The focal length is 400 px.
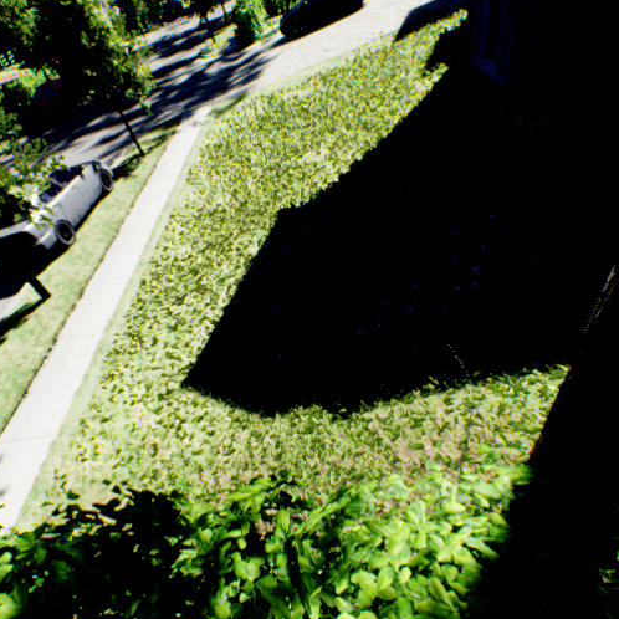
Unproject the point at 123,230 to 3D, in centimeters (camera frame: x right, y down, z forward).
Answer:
(-519, -219, 1085)

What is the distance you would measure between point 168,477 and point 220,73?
875 inches

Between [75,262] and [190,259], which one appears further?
[75,262]

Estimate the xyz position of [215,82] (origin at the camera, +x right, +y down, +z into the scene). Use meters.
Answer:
(-4.86, -11.62, 20.35)

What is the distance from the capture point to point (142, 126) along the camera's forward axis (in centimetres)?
1808

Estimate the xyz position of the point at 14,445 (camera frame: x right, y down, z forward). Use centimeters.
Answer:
(-487, 224, 628)

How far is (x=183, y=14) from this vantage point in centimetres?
4859

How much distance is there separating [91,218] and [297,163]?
6584 millimetres

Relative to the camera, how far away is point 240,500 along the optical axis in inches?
80.8

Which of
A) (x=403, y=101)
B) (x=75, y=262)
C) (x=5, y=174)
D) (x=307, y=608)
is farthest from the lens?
(x=403, y=101)

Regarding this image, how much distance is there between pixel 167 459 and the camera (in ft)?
18.3

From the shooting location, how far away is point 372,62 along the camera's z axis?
14.6 meters

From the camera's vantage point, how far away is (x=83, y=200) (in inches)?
458

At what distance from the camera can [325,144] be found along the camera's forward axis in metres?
11.0

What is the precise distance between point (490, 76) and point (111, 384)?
11.0 metres

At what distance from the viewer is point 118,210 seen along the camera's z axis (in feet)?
38.9

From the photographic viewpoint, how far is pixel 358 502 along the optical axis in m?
1.99

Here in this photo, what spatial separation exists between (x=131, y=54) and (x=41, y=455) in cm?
1327

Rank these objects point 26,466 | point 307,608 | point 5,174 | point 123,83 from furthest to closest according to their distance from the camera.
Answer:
1. point 123,83
2. point 5,174
3. point 26,466
4. point 307,608

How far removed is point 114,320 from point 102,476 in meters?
3.43

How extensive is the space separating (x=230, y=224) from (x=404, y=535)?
349 inches

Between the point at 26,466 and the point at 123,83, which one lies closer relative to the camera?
the point at 26,466

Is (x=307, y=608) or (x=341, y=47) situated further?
(x=341, y=47)
